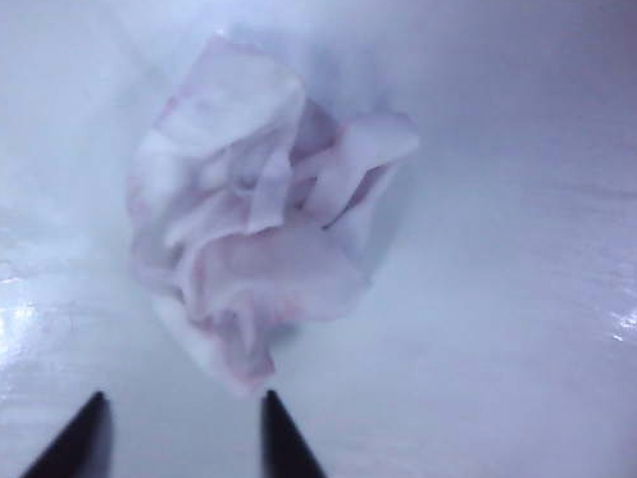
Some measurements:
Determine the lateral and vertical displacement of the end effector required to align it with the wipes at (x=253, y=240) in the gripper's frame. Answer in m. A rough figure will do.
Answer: right 0.01 and down 0.03
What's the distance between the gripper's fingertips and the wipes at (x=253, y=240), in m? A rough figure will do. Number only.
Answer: 0.09
